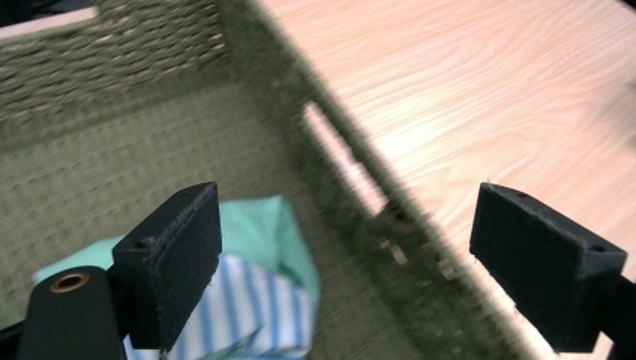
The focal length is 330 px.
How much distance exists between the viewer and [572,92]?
14.37 inches

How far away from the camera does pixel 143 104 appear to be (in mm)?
289

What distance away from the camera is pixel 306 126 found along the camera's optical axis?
8.38 inches

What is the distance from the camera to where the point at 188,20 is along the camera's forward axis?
27.4cm

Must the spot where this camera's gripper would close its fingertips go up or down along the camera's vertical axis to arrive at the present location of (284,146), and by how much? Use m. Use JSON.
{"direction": "up", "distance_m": 0.037}

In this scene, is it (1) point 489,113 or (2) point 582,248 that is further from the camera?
(1) point 489,113

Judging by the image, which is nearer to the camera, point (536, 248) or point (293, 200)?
point (536, 248)

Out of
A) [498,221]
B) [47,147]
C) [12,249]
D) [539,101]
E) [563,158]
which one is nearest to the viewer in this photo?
[498,221]

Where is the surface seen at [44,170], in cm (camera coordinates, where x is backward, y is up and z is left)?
(-25.1, 0.8, 21.3)

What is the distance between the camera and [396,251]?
0.18 metres

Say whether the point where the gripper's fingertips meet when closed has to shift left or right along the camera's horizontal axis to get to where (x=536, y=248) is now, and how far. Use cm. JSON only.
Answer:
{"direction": "right", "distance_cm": 4.1}

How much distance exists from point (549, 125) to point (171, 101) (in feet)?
1.24

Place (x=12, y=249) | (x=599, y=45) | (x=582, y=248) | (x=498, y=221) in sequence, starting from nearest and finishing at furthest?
(x=582, y=248) < (x=498, y=221) < (x=12, y=249) < (x=599, y=45)

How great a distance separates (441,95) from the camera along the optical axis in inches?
13.34

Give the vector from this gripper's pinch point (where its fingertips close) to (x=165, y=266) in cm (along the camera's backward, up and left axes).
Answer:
(4.6, -1.0, 4.1)

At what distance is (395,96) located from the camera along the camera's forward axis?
1.085 ft

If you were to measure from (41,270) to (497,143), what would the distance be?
0.38 m

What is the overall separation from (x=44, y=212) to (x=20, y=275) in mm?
45

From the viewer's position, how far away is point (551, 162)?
0.32 m

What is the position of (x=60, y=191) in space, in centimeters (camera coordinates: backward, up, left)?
(-24.6, -0.8, 19.6)

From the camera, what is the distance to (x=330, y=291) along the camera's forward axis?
0.772ft

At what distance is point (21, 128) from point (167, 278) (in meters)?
0.30

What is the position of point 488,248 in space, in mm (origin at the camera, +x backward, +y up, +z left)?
(-91, -19, -48)

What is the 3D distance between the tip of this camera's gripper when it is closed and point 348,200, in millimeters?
93

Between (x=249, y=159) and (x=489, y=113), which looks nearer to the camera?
(x=249, y=159)

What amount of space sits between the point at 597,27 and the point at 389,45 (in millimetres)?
300

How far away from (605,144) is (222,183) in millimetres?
383
